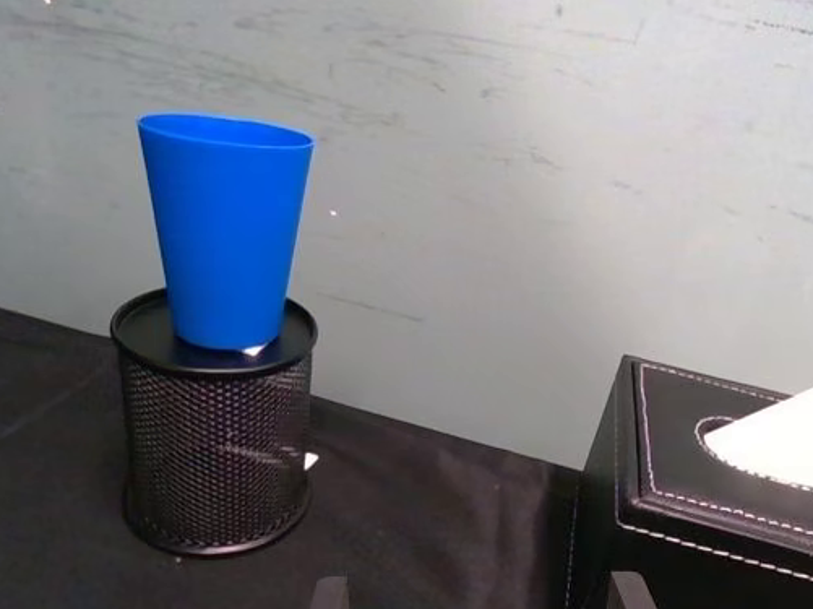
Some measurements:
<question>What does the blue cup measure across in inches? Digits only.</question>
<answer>2.0</answer>
